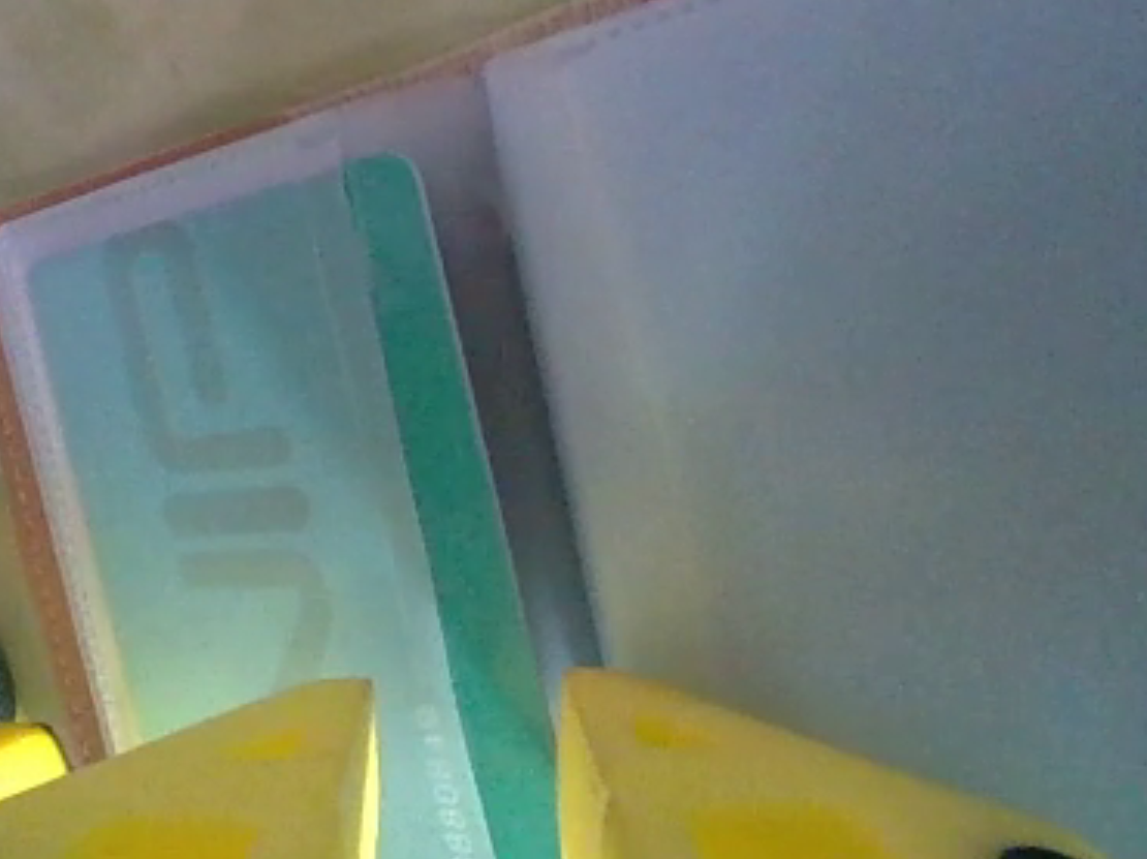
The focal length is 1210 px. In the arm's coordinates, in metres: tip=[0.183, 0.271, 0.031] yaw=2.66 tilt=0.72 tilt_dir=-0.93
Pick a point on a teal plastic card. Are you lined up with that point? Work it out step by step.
Teal plastic card: at (261, 398)
Spot straight below the gripper: (514, 701)
Offset right in the picture ≈ -0.026 m
Offset up in the picture ≈ 0.022 m
Picture right, in the arm's axes = (cos(yaw), sin(yaw)) = (cos(2.66), sin(2.66)) = (-0.886, 0.463)
Picture up, in the arm's axes = (-sin(yaw), cos(yaw)) = (-0.463, -0.886)
Move = offset right × picture right + offset up × picture up = -0.026 × (-0.886, 0.463) + 0.022 × (-0.463, -0.886) = (0.013, -0.032) m
Target = tip + move = (0.183, 0.271) + (0.013, -0.032) = (0.196, 0.239) m
Length of the move = √(0.013² + (-0.032)²) = 0.035 m
Lined up (within 0.02 m)? 0.035 ≥ 0.02, so no
